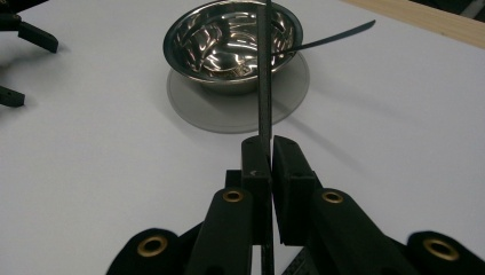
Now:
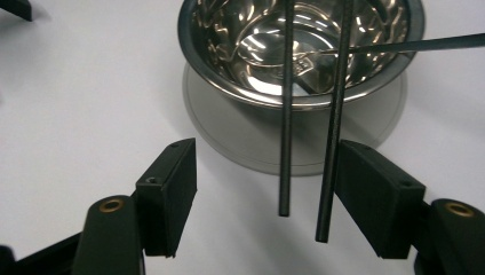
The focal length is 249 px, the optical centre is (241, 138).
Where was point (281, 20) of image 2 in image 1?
[229, 44]
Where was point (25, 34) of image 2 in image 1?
[52, 61]
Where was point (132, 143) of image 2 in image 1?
[133, 123]
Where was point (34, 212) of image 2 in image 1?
[67, 169]
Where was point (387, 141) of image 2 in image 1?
[296, 110]
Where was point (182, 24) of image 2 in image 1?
[166, 46]
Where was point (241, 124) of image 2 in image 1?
[206, 106]
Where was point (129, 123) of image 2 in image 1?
[131, 112]
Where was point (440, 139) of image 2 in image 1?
[328, 107]
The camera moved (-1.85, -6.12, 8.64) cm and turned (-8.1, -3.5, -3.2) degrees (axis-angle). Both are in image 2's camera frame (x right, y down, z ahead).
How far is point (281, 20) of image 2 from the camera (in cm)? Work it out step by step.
Same point in image 1: (229, 44)
Lens distortion: small
Without the rotation = (229, 44) rotated by (8.1, 3.5, 3.2) degrees = (251, 1)
Parallax in x = 251 − 281 = -30 px
Pixels from centre = 251 − 241 = 10 px
Depth = (focal length × move right − pixels from centre × move ahead) / parallax = (249 × (-1.85) − 10 × 8.64) / (-30) = (-460.65 − 86.4) / (-30) = -547.05 / (-30) = 18.2 cm
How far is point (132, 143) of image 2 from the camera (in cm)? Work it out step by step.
Same point in image 1: (133, 123)
Lens distortion: small
Without the rotation = (133, 123) rotated by (8.1, 3.5, 3.2) degrees = (151, 82)
Parallax in y = 82 − 143 = -61 px
Pixels from centre = 82 − 138 = -56 px
Depth = (focal length × move down − pixels from centre × move ahead) / parallax = (249 × (-6.12) − (-56) × 8.64) / (-61) = (-1523.88 − (-483.84)) / (-61) = -1040.04 / (-61) = 17.0 cm
